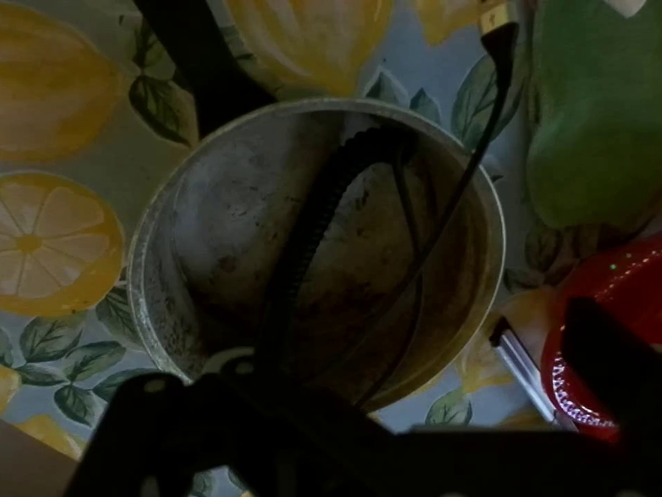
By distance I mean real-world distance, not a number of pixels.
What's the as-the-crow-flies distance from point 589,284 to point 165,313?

218 millimeters

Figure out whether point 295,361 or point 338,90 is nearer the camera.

point 338,90

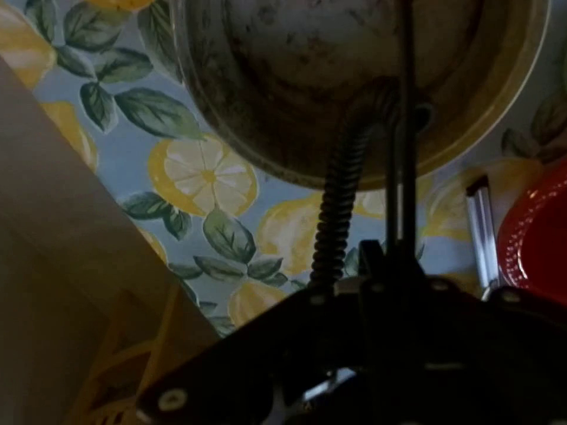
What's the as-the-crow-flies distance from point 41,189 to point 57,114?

1136 millimeters

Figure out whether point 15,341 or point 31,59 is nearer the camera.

point 31,59

